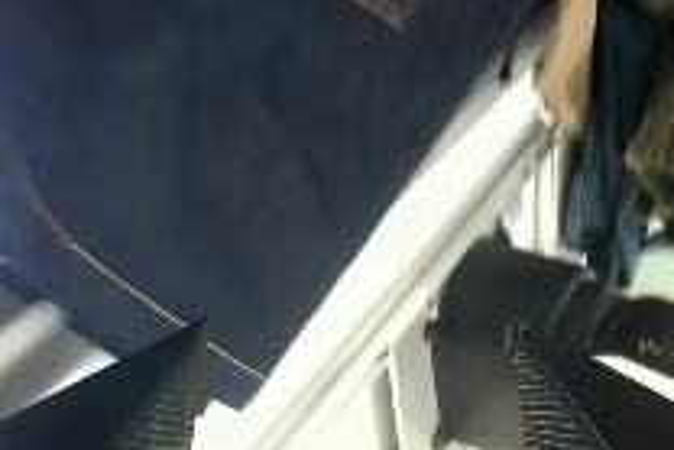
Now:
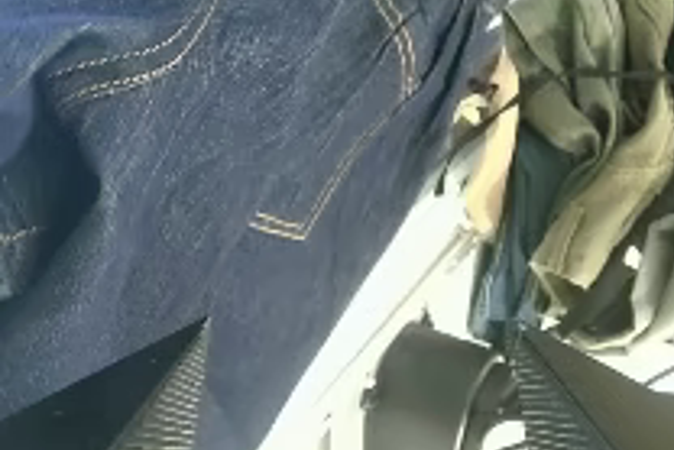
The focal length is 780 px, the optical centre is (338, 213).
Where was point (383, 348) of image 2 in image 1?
[447, 270]
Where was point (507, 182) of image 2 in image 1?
[591, 62]
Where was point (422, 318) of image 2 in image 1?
[496, 233]
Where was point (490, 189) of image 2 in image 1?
[571, 71]
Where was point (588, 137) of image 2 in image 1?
out of view
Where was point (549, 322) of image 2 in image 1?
[655, 223]
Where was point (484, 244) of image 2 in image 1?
[570, 139]
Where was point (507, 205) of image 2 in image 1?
[594, 90]
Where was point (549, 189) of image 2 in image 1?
[644, 65]
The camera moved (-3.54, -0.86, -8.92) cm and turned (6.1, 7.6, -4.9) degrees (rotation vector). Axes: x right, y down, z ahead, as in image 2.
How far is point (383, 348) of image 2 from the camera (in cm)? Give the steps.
Match in image 1: (447, 270)
Lens distortion: small
With the camera's turn undone = (447, 270) rotated by (-6.1, -7.6, 4.9) degrees = (335, 358)
Disparity in x = 335 - 383 = -48 px
Pixels from centre = 335 - 338 = -3 px
Depth = (focal length * move right - pixels from centre * move ahead) / disparity = (780 * (-3.54) - (-3) * (-8.92)) / (-48) = (-2761.2 - 26.76) / (-48) = -2787.96 / (-48) = 58.1 cm
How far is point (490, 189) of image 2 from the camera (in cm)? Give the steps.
Match in image 1: (571, 71)
Lens distortion: small
With the camera's turn undone = (571, 71) rotated by (-6.1, -7.6, 4.9) degrees = (467, 174)
Disparity in x = 467 - 490 = -23 px
Pixels from centre = 467 - 338 = 129 px
Depth = (focal length * move right - pixels from centre * move ahead) / disparity = (780 * (-3.54) - 129 * (-8.92)) / (-23) = (-2761.2 - (-1150.68)) / (-23) = -1610.52 / (-23) = 70.0 cm
